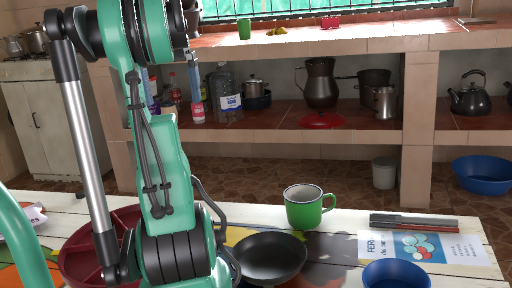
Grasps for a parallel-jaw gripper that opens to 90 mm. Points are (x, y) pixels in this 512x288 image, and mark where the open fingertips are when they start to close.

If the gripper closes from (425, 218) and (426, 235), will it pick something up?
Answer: Yes

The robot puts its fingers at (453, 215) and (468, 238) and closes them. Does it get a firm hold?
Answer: No

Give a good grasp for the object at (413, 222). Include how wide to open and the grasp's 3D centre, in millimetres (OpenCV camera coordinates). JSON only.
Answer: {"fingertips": [[417, 215], [425, 237]], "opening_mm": 70, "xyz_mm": [290, 144, 716]}

